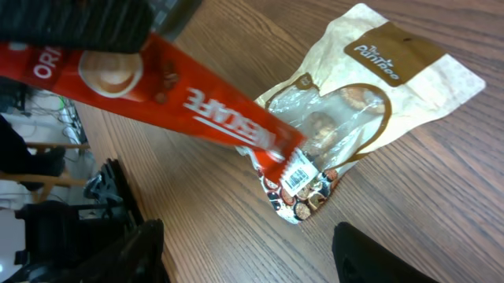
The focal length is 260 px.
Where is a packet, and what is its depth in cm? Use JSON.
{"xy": [376, 82], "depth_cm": 24.3}
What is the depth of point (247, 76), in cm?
36.1
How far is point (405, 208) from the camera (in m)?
0.234
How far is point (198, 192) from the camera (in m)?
0.369
